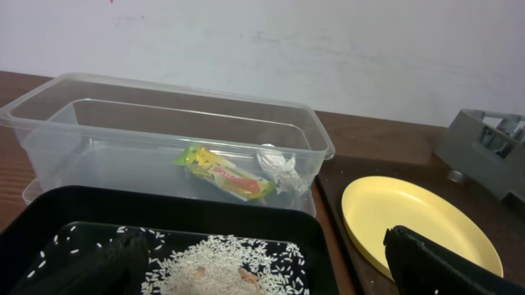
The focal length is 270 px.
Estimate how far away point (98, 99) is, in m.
0.342
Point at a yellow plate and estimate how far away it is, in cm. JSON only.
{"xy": [385, 203], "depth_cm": 37.9}
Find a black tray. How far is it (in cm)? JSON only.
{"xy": [95, 209], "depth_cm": 26.3}
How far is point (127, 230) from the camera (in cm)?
26.9
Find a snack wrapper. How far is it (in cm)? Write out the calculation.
Location: (210, 167)
Edge pixels: (183, 154), (266, 195)
Size in pixels = sqrt((266 - 183)**2 + (195 - 154)**2) = 93 px
True size ~ 10.2 cm
Depth = focal length * true size / size in pixels = 270 * 10.2 / 93 = 29.6 cm
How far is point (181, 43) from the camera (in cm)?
53.0
